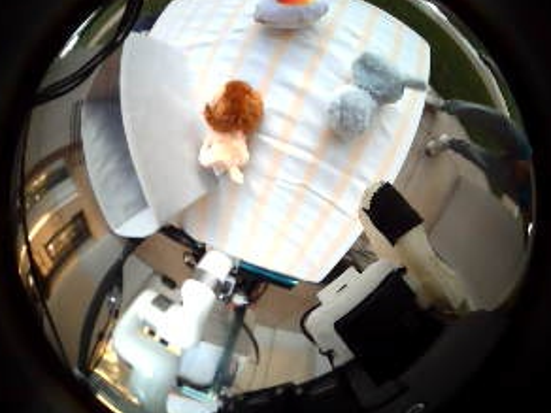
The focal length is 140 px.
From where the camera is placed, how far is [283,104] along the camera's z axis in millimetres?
209

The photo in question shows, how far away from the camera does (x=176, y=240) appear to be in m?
0.508

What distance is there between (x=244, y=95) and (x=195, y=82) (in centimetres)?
15.7

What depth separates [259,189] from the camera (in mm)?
285

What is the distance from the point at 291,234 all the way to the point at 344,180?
163 millimetres

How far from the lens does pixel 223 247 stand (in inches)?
14.99

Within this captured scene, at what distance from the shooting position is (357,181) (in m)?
0.249

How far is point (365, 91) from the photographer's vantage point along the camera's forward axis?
0.428 feet

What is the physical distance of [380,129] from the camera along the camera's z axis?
7.84 inches

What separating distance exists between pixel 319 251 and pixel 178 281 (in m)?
3.126

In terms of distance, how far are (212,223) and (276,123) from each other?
0.899ft

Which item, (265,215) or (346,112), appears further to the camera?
(265,215)

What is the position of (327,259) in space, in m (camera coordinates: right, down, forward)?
(0.131, 0.134, 0.343)

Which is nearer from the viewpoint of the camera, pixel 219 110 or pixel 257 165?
pixel 219 110

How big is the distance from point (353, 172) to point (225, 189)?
0.258 m

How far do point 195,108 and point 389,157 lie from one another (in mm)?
386

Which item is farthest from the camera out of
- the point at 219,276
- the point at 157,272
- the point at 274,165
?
the point at 157,272

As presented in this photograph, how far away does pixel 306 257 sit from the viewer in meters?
0.349

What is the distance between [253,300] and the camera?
30.60 inches

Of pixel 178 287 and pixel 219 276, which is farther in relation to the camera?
pixel 178 287

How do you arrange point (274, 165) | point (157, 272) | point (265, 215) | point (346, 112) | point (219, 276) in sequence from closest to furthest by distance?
1. point (346, 112)
2. point (274, 165)
3. point (265, 215)
4. point (219, 276)
5. point (157, 272)

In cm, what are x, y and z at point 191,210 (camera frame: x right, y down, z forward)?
(-21.5, 1.1, 33.7)

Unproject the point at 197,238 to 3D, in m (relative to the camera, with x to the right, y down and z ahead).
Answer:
(-0.228, 0.095, 0.384)
